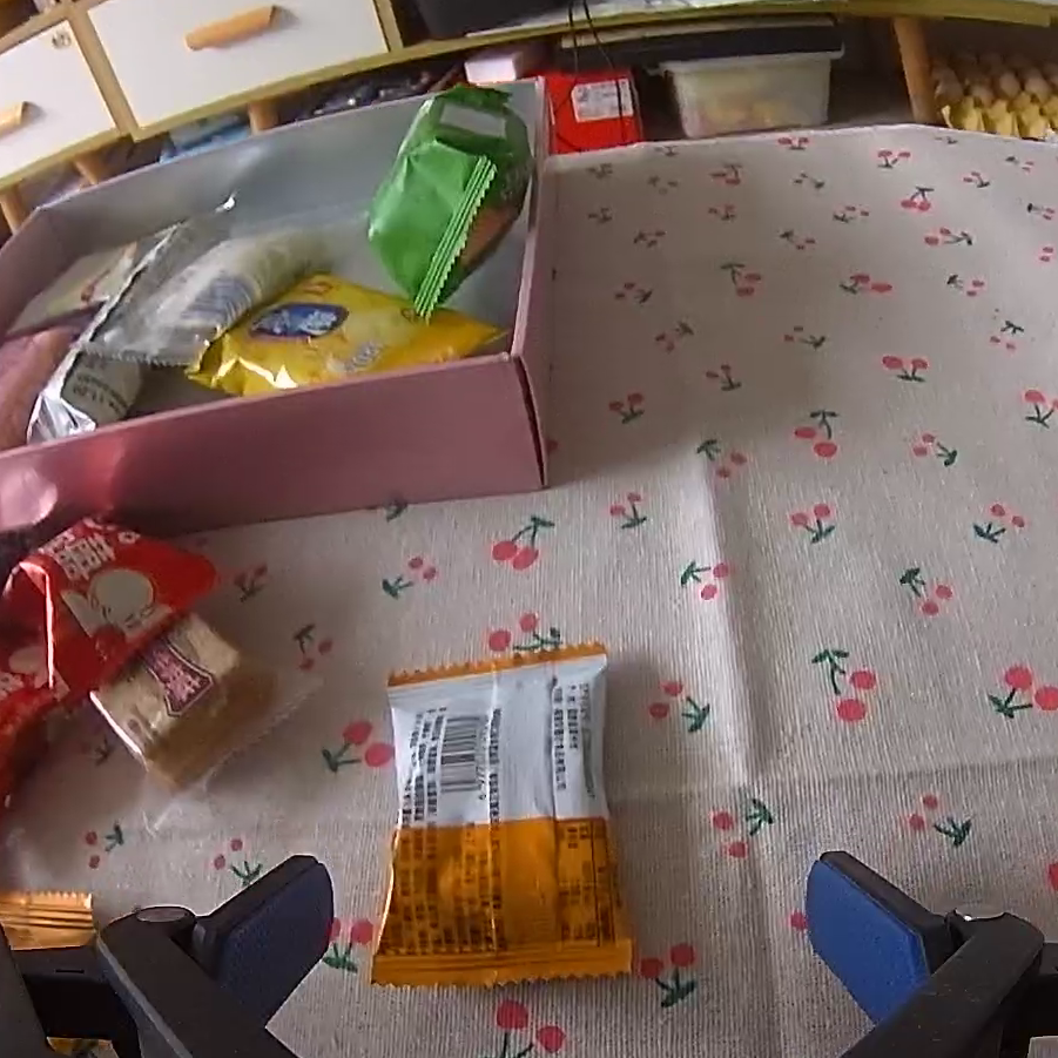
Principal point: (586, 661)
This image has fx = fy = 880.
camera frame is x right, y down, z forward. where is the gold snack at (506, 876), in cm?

[-1.2, 4.1, 16.0]

